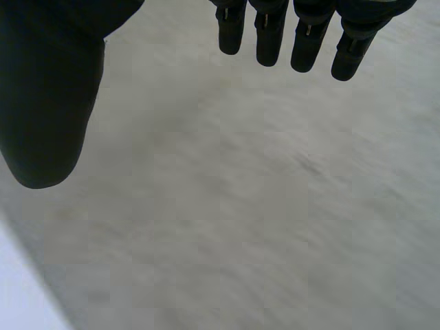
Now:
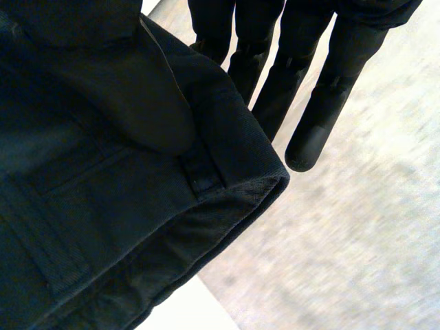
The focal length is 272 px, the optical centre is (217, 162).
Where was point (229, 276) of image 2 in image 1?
[93, 287]
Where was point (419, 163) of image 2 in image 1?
[315, 157]
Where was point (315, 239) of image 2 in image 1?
[206, 237]
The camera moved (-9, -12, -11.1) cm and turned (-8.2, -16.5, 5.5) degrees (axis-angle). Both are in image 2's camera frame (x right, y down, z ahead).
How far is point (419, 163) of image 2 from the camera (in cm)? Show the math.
Match in image 1: (315, 157)
Lens distortion: small
With the camera's turn undone = (315, 157) rotated by (8.2, 16.5, -5.5) degrees = (416, 98)
Disparity in y = 98 - 163 = -65 px
Pixels from centre = 98 - 162 = -64 px
Depth = (focal length * move down - pixels from centre * move ahead) / disparity = (272 * (-12) - (-64) * (-11.1)) / (-65) = (-3264 - 710.4) / (-65) = -3974.4 / (-65) = 61.1 cm
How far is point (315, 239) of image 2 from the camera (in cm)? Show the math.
Match in image 1: (206, 237)
Lens distortion: small
With the camera's turn undone = (206, 237) rotated by (8.2, 16.5, -5.5) degrees = (290, 195)
Disparity in y = 195 - 239 = -44 px
Pixels from centre = 195 - 162 = 33 px
Depth = (focal length * move down - pixels from centre * move ahead) / disparity = (272 * (-12) - 33 * (-11.1)) / (-44) = (-3264 - (-366.3)) / (-44) = -2897.7 / (-44) = 65.9 cm
